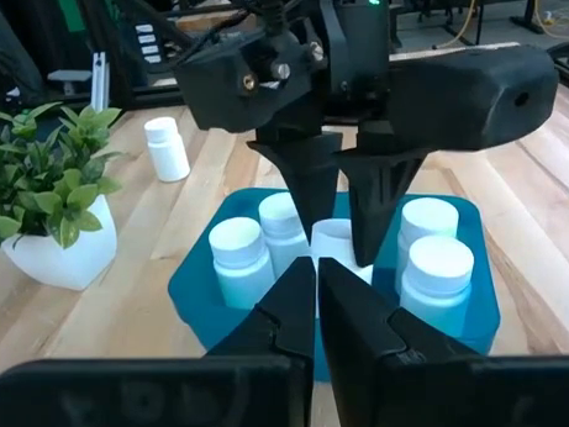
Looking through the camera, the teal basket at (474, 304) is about 22.2cm away.
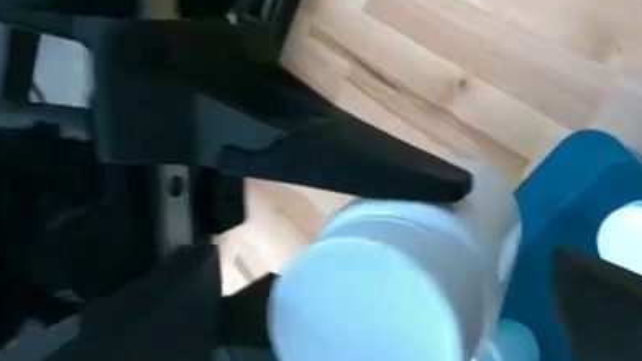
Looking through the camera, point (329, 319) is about 9.1cm away.
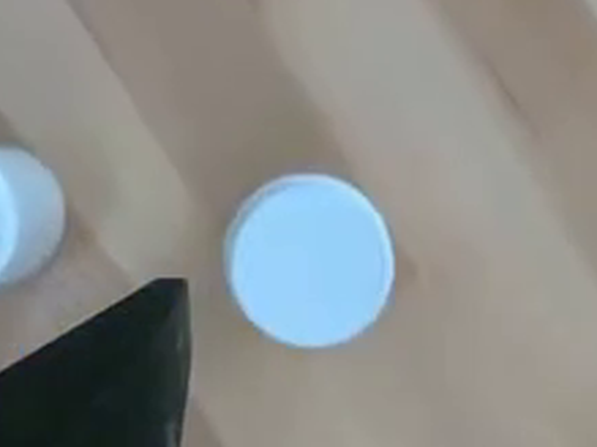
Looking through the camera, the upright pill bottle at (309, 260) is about 19.1cm away.
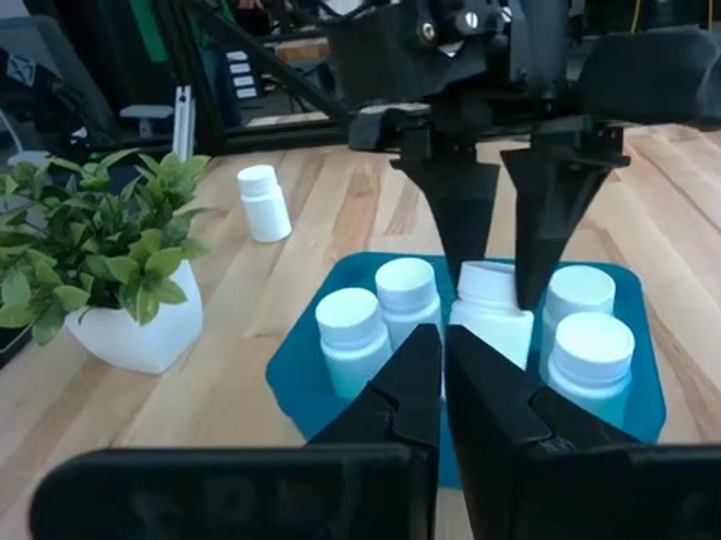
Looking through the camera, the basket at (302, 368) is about 27.1cm away.
